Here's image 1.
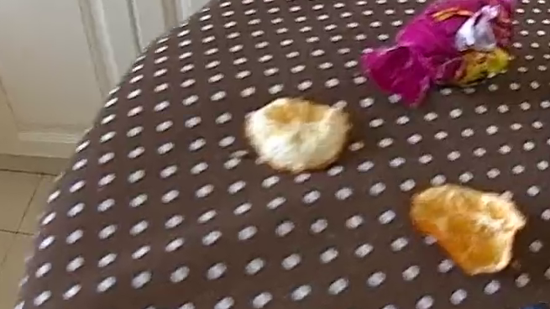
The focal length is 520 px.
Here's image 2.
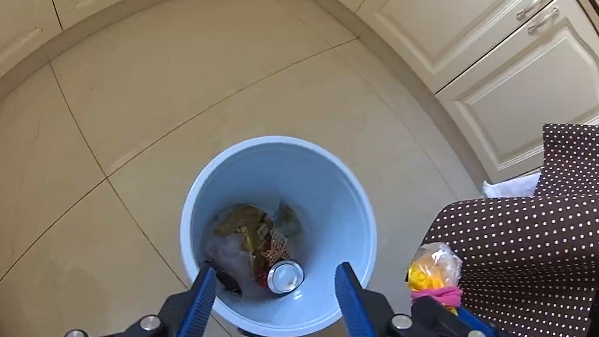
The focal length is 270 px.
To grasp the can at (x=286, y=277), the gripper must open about 2.6 in.
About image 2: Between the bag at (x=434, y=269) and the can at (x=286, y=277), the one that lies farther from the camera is the can.
